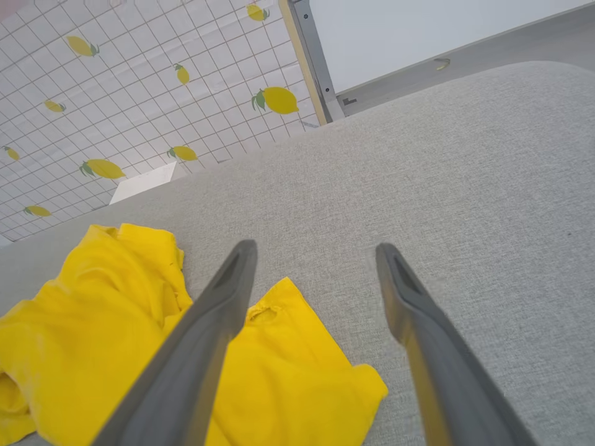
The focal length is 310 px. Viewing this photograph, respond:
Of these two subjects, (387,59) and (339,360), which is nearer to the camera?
(339,360)

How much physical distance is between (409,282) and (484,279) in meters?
0.146

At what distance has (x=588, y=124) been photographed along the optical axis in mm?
258

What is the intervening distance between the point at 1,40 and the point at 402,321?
3.425ft

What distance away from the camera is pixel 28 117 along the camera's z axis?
827 millimetres

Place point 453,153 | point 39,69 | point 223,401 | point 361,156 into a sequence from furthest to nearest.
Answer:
1. point 39,69
2. point 361,156
3. point 453,153
4. point 223,401

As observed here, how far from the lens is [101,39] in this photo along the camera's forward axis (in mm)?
712

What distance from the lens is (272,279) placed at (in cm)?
25.1

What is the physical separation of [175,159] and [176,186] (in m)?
0.600

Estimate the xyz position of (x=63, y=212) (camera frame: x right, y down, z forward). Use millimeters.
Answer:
(-827, -36, 1086)

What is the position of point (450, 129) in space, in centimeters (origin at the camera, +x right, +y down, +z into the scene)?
(15.7, -9.6, 30.6)

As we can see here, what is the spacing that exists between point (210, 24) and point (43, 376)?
0.769 m

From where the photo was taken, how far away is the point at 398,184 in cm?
27.5

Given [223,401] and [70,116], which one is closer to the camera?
[223,401]

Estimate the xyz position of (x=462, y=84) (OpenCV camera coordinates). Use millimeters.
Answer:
(203, -171, 366)

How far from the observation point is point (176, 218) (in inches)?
14.12

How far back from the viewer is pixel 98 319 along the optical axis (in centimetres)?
22.0

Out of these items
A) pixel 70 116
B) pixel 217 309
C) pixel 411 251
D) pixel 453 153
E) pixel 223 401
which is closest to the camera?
pixel 217 309

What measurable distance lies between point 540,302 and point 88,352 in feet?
0.955

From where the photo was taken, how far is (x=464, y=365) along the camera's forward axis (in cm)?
6.3

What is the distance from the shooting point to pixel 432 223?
0.237m

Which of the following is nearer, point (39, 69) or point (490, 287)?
point (490, 287)

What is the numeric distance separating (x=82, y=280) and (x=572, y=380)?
0.337 meters
